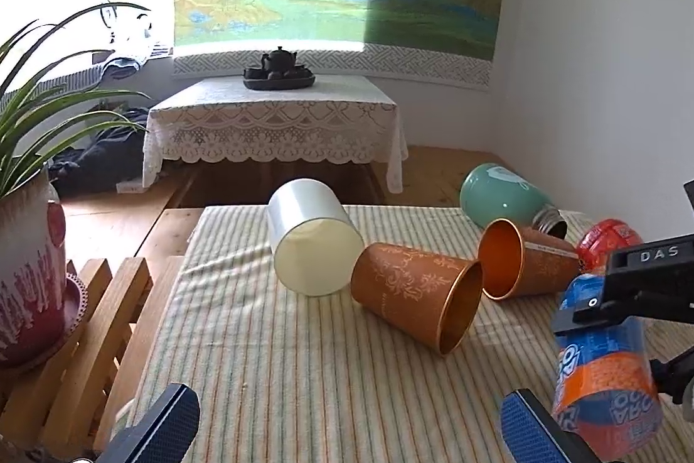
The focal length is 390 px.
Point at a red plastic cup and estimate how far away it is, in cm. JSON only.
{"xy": [610, 237], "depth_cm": 31.0}
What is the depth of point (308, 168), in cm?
130.2
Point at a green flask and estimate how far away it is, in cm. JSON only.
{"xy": [503, 196], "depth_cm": 39.5}
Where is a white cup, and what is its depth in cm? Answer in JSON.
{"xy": [315, 237], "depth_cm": 29.4}
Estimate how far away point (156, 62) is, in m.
1.368
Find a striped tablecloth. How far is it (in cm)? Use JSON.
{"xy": [318, 445], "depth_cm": 21.3}
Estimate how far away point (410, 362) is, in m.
0.273
